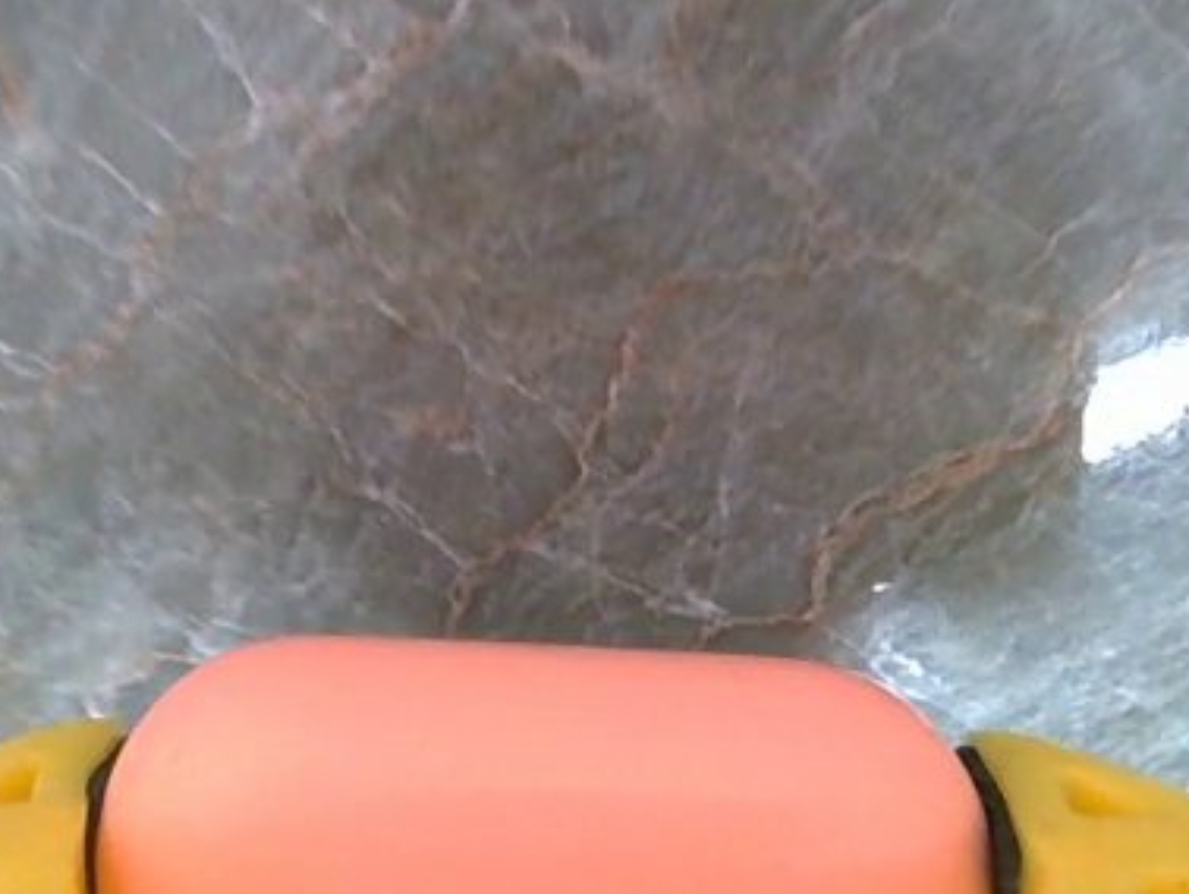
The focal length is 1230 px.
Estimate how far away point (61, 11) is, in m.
0.098
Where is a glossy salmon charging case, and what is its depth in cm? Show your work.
Position in the image: (407, 870)
Edge pixels: (99, 871), (986, 871)
Apparent size = 986 - 99 = 887 px
Real size ≈ 5.2 cm
Distance = focal length * real size / apparent size = 1230 * 5.2 / 887 = 7.2 cm
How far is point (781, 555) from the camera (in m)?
0.109
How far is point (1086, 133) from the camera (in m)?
0.092
